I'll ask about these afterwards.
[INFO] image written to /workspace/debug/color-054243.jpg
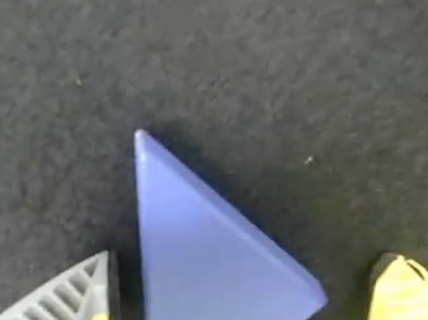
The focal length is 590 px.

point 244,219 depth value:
4.4in.
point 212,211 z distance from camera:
4.1in.
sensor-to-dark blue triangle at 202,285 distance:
4.4in.
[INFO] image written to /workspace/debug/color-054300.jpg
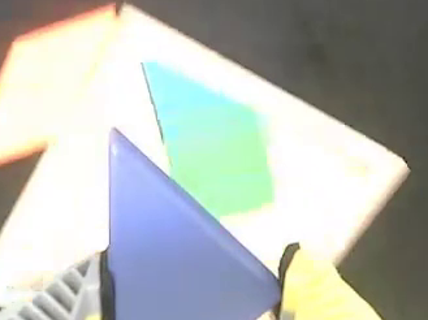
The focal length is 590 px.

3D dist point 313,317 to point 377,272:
6.4in.
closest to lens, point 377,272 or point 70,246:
Point 70,246.
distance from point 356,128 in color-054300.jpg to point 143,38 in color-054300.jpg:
3.5in.
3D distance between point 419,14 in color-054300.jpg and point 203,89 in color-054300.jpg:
3.2in.
